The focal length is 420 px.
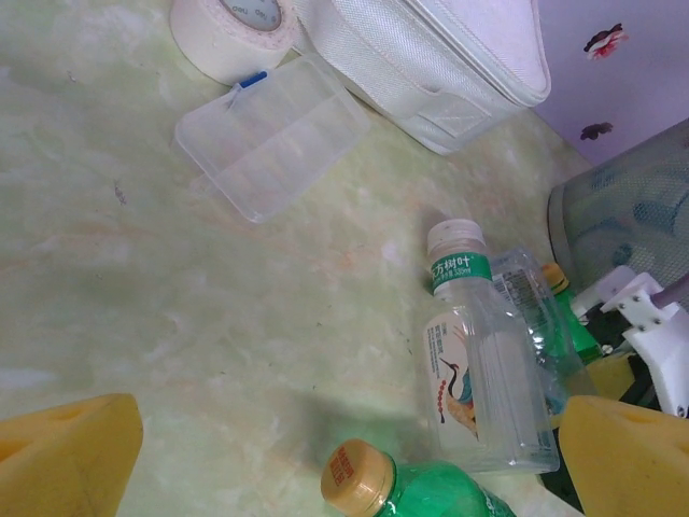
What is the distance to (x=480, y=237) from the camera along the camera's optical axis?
0.982ft

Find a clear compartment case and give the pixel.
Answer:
(269, 135)

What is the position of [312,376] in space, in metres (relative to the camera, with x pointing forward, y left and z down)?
(0.226, 0.017, 0.063)

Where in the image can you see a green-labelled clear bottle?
(479, 366)

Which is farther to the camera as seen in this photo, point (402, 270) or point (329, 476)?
point (402, 270)

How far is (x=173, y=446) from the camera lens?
6.93 inches

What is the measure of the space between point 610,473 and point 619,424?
0.034 feet

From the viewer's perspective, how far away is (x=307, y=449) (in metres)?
0.211

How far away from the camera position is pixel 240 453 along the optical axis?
19.1 cm

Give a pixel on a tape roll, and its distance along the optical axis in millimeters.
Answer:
[231,32], 224 millimeters

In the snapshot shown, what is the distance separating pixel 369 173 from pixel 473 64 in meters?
0.100

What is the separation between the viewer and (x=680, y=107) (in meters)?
0.575

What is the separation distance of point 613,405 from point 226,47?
0.776 ft

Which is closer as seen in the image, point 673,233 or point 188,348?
point 188,348

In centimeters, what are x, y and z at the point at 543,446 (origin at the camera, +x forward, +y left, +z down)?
(22.4, -10.6, 10.1)

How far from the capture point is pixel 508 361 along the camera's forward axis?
24.2 centimetres

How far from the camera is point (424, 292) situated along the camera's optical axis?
30.3 centimetres

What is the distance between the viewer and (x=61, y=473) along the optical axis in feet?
0.224

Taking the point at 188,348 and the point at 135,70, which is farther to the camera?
the point at 135,70

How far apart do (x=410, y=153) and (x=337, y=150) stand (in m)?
0.092
